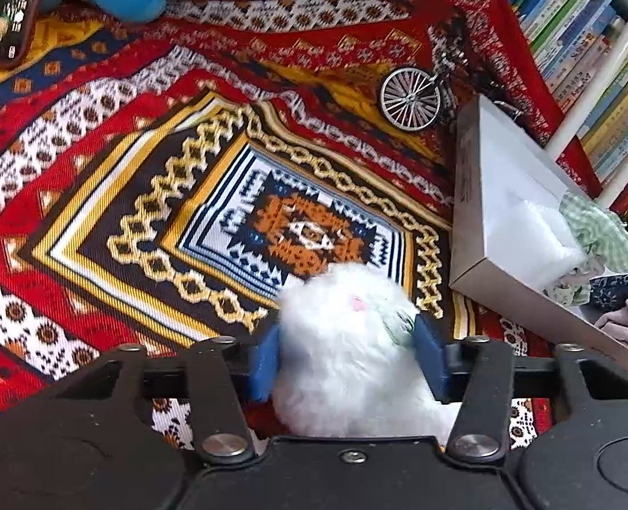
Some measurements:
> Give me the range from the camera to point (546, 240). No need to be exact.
Around 243 mm.
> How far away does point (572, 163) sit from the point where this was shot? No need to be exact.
452 mm, roughly.
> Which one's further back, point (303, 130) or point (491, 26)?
That's point (491, 26).
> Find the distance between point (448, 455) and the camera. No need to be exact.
60 mm from the camera.
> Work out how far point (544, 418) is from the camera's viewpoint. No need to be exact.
About 225 mm.
